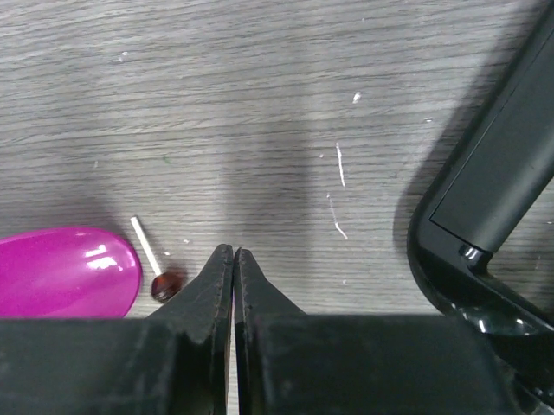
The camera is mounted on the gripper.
Prompt: How far away from the viewer does the spot at (436, 33) sit (centimetres)? Just the number.
Response: 13

Prompt: Could you estimate how far the spot at (503, 111) is from the camera (centimetres)? Just the number.
Response: 12

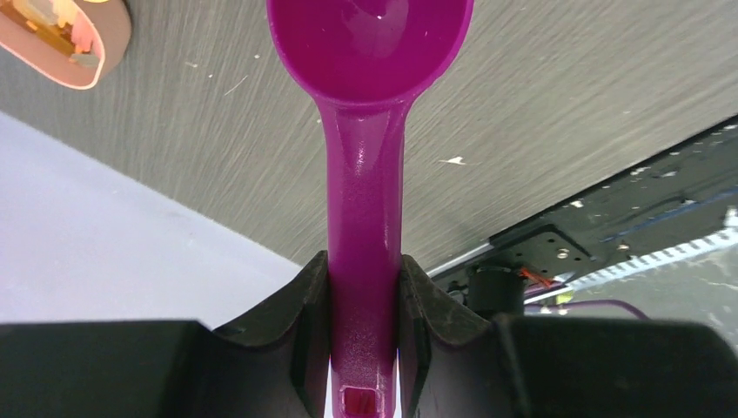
Prompt: How far away from the viewer does the spot at (426, 98) sit (centimetres)? Just the number.
Response: 30

Prompt: Could you estimate how far the spot at (610, 35) is from the camera (centimetres)? Just the number.
Response: 23

